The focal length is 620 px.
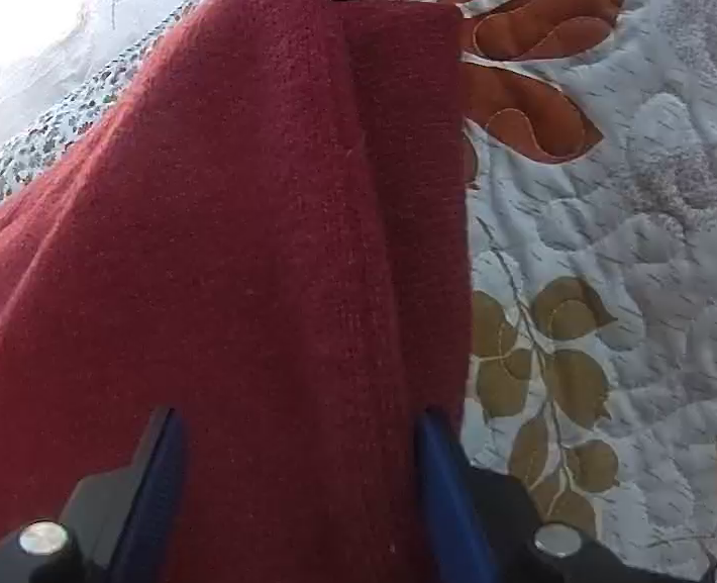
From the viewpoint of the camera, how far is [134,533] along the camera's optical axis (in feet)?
0.27

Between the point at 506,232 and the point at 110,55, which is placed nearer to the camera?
the point at 506,232

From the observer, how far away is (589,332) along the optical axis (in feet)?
0.62

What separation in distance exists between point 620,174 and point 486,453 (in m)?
0.10

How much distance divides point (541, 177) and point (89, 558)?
0.17 m

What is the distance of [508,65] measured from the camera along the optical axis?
0.19m

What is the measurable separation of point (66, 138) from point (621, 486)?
41.9 centimetres

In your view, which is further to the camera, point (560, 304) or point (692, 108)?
point (560, 304)

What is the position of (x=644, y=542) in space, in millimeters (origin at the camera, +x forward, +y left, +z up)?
(179, -97, -83)

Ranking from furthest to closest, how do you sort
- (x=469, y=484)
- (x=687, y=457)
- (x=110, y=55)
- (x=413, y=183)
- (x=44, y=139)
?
1. (x=110, y=55)
2. (x=44, y=139)
3. (x=687, y=457)
4. (x=413, y=183)
5. (x=469, y=484)

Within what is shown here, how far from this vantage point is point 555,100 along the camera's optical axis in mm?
185

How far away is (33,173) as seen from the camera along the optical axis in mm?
409

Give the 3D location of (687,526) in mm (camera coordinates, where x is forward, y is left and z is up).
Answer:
(175, -111, -78)

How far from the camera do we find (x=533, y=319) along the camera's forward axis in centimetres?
19.1

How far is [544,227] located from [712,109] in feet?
0.22

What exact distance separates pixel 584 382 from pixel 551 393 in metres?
0.01

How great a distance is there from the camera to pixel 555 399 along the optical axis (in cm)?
18.9

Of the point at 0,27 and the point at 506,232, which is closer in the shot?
the point at 506,232

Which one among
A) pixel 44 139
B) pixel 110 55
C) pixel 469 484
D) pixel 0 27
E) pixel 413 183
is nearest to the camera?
pixel 469 484

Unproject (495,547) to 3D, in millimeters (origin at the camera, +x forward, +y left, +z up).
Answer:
(80, -20, -36)

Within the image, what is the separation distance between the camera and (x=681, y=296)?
17.5 centimetres

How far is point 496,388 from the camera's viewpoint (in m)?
0.19
